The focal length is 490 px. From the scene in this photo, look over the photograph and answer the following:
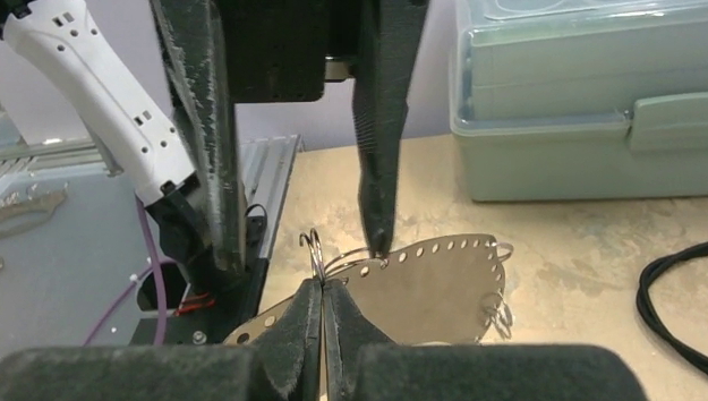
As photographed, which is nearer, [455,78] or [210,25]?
[210,25]

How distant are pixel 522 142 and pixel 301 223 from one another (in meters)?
0.277

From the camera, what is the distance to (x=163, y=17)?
0.134 m

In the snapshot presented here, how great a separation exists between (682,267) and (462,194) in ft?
0.765

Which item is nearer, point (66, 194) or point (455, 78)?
point (455, 78)

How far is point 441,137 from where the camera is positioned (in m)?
0.720

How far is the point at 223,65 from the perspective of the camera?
143mm

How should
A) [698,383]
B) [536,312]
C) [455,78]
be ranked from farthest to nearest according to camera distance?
1. [455,78]
2. [536,312]
3. [698,383]

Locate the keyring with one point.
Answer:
(505, 250)

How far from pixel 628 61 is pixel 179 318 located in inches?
19.90

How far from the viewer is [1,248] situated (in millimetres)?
679

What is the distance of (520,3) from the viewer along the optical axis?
0.493m

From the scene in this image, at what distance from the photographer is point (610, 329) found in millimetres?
441

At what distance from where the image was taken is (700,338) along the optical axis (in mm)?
422

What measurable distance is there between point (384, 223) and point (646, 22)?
16.29 inches

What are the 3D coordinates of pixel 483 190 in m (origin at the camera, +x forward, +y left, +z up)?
(0.576, -0.148, 0.012)

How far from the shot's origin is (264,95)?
187 mm

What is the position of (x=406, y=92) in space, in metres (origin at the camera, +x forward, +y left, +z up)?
(0.147, -0.015, 0.032)
